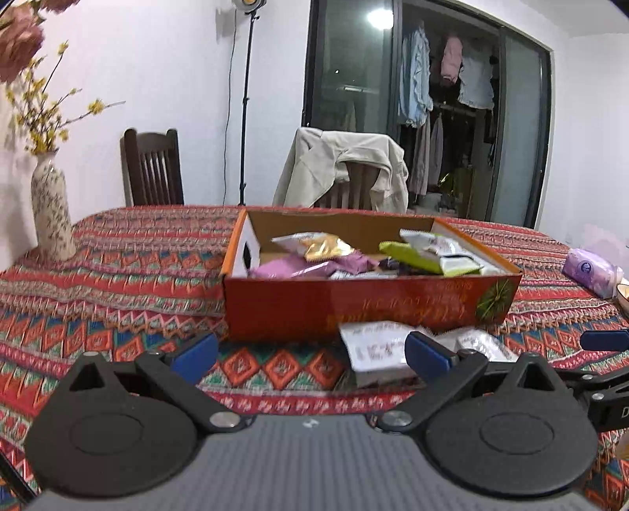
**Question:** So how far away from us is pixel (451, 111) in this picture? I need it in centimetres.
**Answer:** 287.8cm

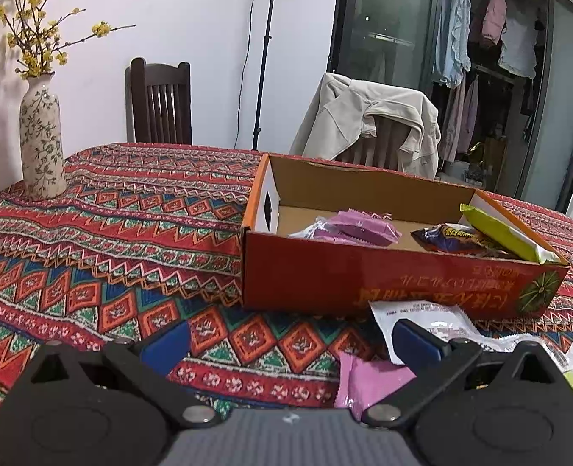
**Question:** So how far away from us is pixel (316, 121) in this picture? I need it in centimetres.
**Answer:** 116.0cm

